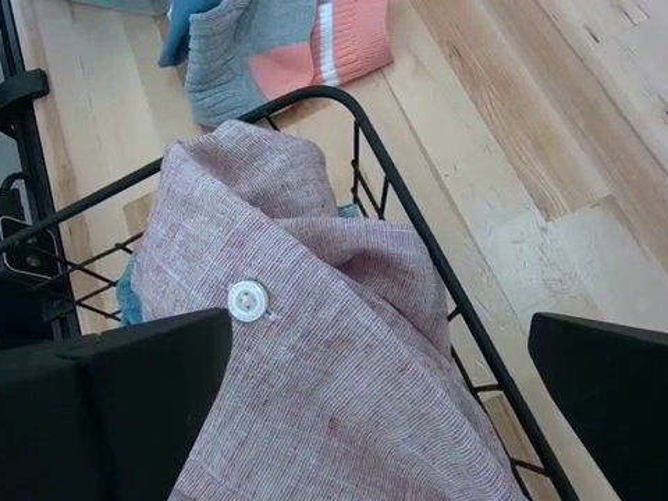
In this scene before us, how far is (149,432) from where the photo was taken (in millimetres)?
77

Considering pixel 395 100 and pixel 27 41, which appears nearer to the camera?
pixel 395 100

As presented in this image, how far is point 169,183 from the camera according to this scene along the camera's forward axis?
17.1 cm

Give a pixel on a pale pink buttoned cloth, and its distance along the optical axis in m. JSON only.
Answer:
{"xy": [312, 363], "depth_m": 0.143}

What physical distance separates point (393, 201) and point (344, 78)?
0.107 meters

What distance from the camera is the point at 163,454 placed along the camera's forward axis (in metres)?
0.082

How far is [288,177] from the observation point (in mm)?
181

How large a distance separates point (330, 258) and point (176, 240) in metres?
0.056

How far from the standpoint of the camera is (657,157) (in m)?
0.281

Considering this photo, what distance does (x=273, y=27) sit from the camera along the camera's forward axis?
33.7cm

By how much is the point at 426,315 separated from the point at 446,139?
18.5 centimetres

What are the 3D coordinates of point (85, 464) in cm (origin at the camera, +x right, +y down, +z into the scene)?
(-3.5, 3.0, 6.3)

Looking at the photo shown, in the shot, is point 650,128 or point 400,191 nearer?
point 400,191

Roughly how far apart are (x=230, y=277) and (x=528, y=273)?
20.4 cm

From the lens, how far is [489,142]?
12.06 inches

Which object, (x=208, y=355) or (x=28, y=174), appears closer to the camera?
(x=208, y=355)

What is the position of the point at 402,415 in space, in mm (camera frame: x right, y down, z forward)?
(21, 50, 137)

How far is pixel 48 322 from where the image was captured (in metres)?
0.336
